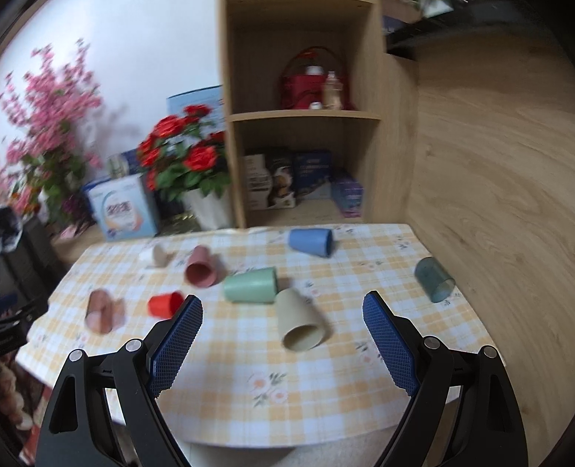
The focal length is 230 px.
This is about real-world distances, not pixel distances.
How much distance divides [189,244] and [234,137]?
0.344 meters

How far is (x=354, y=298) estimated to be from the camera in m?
0.459

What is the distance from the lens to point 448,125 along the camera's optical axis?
41.8 centimetres

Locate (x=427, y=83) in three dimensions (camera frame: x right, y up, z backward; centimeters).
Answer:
(38.8, 41.5, -44.2)

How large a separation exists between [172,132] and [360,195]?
0.625 meters

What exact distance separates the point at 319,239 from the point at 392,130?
387mm

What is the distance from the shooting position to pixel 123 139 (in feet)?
2.678

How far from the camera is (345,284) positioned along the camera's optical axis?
49.4cm

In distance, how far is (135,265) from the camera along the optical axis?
571mm

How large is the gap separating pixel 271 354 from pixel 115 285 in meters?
0.476

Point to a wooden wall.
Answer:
(488, 159)

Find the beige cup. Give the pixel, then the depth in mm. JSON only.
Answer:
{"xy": [301, 320], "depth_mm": 336}

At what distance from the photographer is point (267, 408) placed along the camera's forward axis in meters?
0.266

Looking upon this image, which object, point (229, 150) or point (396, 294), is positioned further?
point (229, 150)

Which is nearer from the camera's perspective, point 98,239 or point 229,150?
point 229,150

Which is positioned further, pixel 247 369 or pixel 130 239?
pixel 130 239

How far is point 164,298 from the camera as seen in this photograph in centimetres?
38.7

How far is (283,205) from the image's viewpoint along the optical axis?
88.9 cm

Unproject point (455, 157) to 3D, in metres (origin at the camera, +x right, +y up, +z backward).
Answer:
(0.407, 0.186, -0.419)
